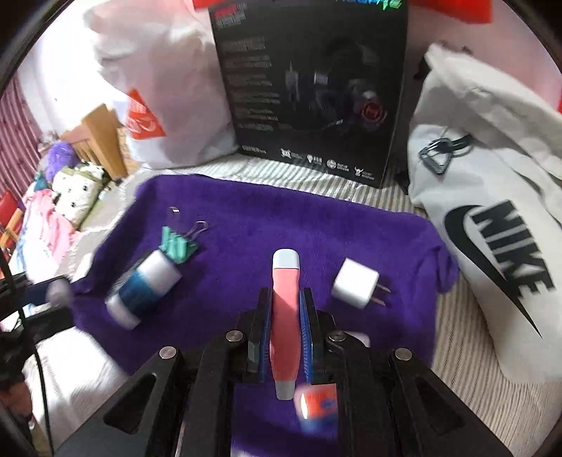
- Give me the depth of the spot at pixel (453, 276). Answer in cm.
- About 16.1cm from the camera.
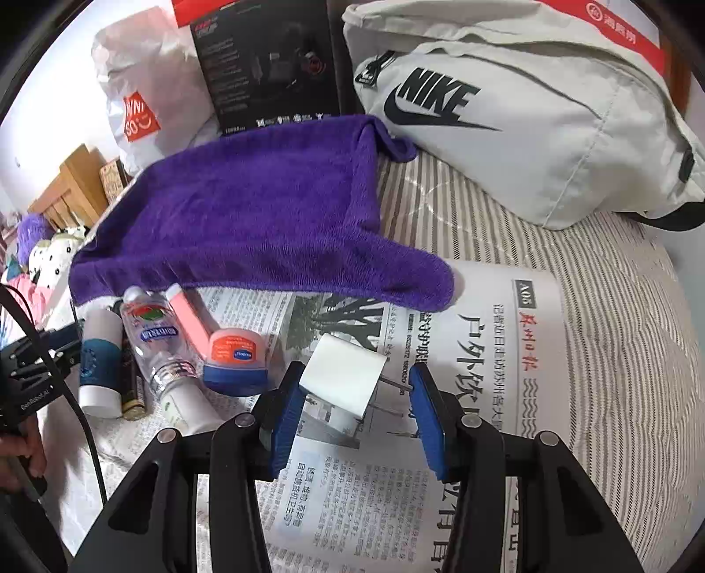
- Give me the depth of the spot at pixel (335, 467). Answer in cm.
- About 11.3cm from the camera.
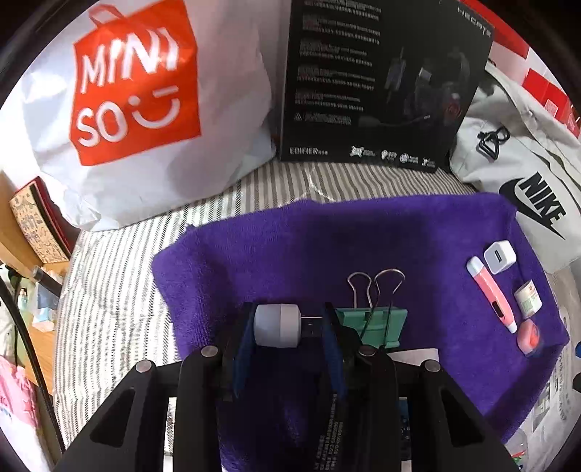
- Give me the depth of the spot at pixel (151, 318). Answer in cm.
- About 12.9cm from the camera.
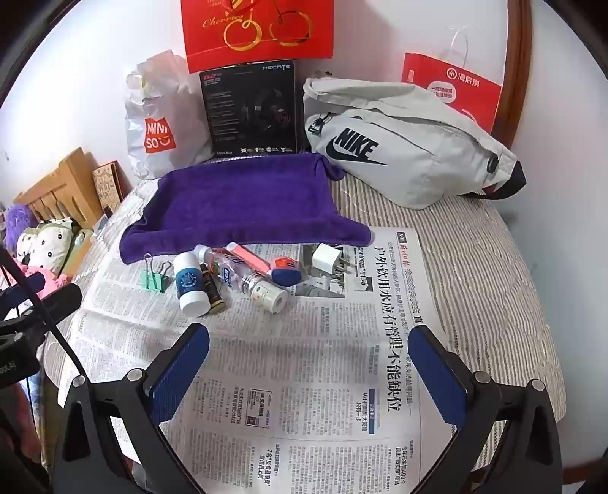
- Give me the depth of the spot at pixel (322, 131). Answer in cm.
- About 42.8cm from the camera.
